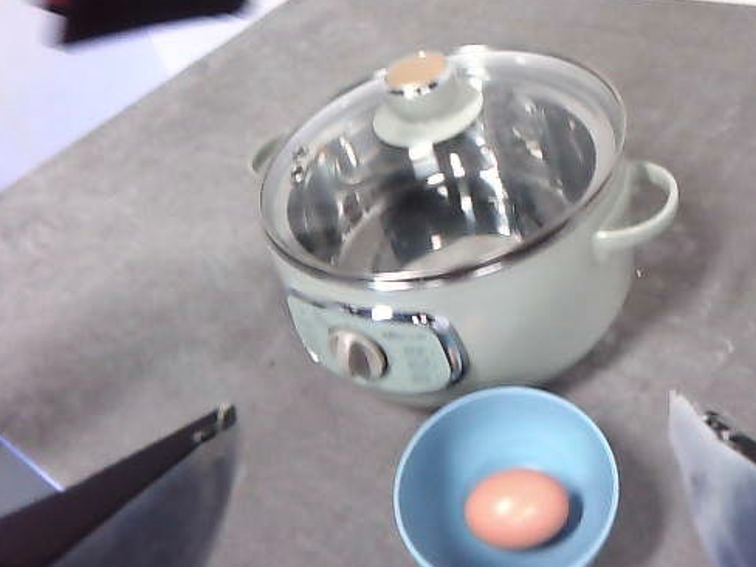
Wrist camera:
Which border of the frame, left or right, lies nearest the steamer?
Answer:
right
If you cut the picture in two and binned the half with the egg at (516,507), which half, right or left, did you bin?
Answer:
right
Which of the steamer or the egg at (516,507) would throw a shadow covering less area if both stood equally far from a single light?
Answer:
the egg
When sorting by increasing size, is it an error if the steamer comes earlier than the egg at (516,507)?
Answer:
yes
